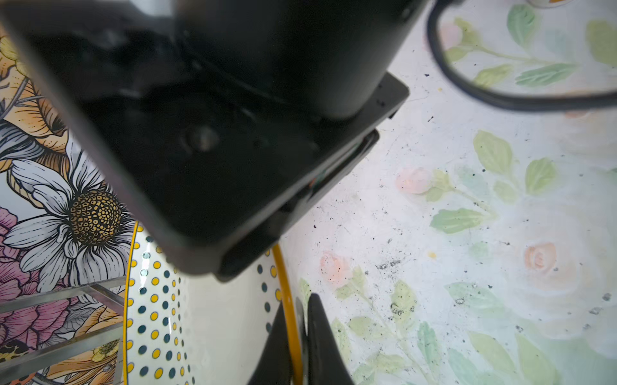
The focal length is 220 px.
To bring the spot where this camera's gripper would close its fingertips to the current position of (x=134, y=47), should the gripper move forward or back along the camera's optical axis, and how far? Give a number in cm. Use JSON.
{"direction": "back", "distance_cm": 4.7}

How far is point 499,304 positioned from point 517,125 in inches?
7.32

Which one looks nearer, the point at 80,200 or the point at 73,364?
the point at 80,200

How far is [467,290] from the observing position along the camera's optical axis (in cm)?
24.5

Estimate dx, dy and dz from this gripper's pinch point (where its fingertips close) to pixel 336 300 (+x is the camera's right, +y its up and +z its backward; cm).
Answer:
(5.2, -10.3, -21.6)

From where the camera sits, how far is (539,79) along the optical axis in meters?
0.242

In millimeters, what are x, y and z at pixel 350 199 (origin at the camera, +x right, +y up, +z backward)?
(74, -19, -322)

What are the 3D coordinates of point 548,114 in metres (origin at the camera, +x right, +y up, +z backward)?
(0.267, 0.072, -0.234)

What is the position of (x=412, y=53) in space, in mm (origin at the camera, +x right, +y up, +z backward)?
(159, 177, -310)

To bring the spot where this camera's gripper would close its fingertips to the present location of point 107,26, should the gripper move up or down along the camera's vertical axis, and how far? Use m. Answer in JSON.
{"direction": "up", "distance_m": 0.084}

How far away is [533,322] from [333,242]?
218 millimetres

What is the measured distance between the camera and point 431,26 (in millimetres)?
303

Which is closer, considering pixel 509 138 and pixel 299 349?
pixel 299 349

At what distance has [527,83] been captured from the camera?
24.6 cm

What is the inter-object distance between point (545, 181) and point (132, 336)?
1.353 feet

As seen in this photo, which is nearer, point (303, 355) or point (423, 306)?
point (303, 355)

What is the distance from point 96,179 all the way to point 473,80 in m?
0.625

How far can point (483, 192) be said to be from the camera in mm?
251

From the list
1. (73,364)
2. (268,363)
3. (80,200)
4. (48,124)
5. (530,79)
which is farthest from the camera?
(73,364)

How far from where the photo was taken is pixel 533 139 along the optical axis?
237 millimetres

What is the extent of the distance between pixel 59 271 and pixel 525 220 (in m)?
0.703

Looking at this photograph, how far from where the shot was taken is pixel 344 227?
0.320 metres

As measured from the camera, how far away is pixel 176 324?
0.181m

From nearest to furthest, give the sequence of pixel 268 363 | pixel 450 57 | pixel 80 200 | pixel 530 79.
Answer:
pixel 268 363 → pixel 530 79 → pixel 450 57 → pixel 80 200

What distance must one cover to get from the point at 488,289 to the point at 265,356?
28.3 cm

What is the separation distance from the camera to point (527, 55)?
0.249 meters

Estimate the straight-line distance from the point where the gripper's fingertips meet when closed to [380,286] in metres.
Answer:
0.232
